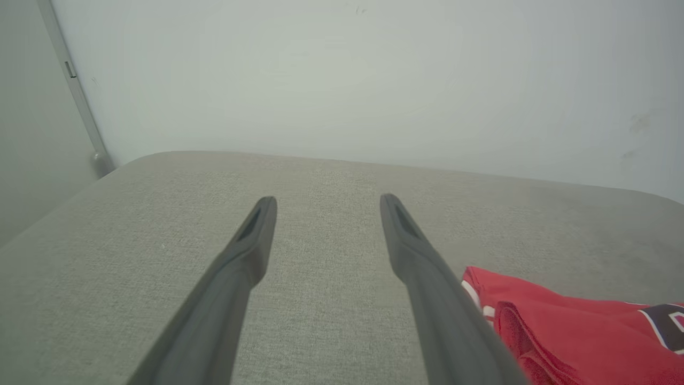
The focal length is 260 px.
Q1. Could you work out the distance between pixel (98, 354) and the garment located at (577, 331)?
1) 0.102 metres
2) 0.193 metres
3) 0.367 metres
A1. 3

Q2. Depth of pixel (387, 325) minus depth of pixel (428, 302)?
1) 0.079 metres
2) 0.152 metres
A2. 2

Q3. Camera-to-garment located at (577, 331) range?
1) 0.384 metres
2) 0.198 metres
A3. 2

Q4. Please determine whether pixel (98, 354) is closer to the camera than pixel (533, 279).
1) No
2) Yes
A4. 2

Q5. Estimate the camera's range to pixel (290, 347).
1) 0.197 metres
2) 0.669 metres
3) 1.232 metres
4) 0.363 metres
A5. 1

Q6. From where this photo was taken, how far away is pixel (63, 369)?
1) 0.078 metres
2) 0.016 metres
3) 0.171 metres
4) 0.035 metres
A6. 3

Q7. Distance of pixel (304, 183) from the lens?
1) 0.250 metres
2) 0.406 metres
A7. 2

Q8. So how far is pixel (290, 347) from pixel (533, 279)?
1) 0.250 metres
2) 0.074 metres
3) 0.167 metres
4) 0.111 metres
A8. 1

